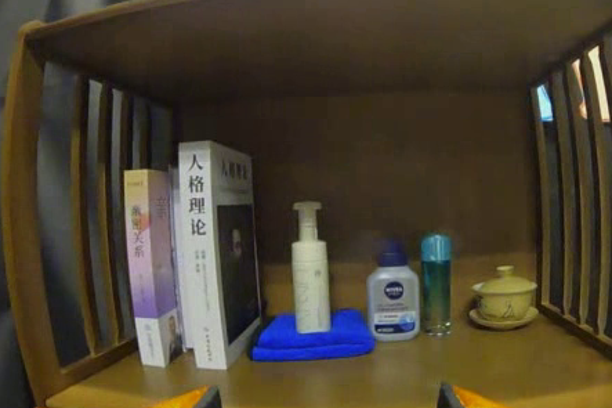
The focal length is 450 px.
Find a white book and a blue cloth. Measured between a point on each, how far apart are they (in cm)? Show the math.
White book: at (220, 256), depth ≈ 45.2 cm
Blue cloth: at (348, 339), depth ≈ 47.8 cm
Gap across the image ≈ 17.0 cm
Depth gap = 47.8 - 45.2 = 2.6 cm
Straight-line distance = √(gap across the image² + depth gap²) = √(17.0² + 2.6²) = 17.2 cm
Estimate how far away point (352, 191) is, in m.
0.635
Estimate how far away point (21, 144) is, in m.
0.318
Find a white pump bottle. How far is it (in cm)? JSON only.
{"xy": [306, 249], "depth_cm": 53.2}
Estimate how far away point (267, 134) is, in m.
0.643
